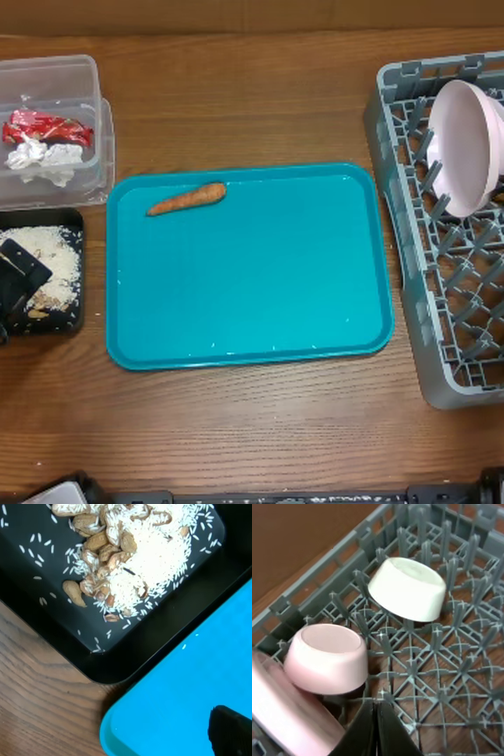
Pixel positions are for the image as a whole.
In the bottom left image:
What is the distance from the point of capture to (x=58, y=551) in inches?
7.18

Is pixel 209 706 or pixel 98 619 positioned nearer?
pixel 98 619

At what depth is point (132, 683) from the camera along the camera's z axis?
9.72 inches

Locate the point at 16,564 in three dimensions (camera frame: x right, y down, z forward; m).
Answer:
(-0.086, -0.051, 0.176)

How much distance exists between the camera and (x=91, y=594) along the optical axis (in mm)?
198

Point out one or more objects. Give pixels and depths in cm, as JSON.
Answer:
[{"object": "black tray", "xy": [28, 599], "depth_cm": 18.5}, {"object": "teal tray", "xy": [228, 689], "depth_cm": 28.6}]

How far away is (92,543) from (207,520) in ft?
0.348

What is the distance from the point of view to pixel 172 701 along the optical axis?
268mm

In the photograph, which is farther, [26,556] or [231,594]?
[231,594]

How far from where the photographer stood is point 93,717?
0.247 meters

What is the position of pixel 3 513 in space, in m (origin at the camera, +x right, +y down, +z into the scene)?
(-0.090, -0.085, 0.163)

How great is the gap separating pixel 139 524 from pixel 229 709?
0.471ft

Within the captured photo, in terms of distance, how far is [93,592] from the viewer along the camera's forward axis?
19.9 cm

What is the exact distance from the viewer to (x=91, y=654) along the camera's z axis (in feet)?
0.720

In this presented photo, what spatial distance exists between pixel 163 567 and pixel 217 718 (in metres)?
0.146

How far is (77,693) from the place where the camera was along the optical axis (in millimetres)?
233

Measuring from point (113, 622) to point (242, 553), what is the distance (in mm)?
124

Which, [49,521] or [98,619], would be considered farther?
[98,619]
